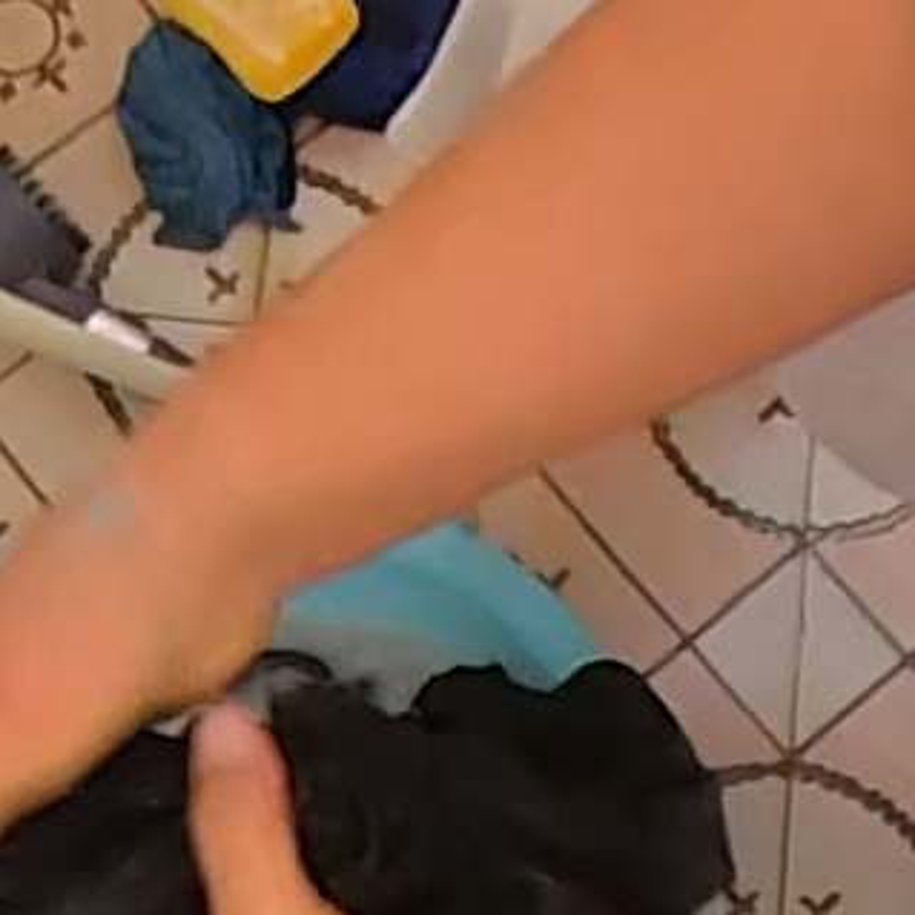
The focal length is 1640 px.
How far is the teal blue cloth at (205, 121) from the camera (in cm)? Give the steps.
Edge pixels: (183, 26), (184, 251)
Actual span ≈ 11.7 cm
Span in the image = √((184 - 183)² + (251 - 26)²) = 225 px
Distance from the camera = focal length × actual span / span in the image = 1640 × 11.7 / 225 = 85.3 cm
